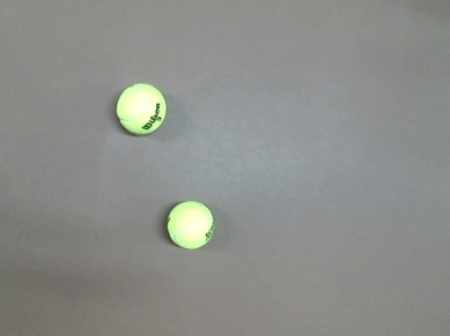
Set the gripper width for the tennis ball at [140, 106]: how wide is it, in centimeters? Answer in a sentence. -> The breadth of the tennis ball at [140, 106] is about 6.5 centimeters.
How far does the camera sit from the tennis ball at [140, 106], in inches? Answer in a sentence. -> The camera sees the tennis ball at [140, 106] at a depth of 23.5 inches.
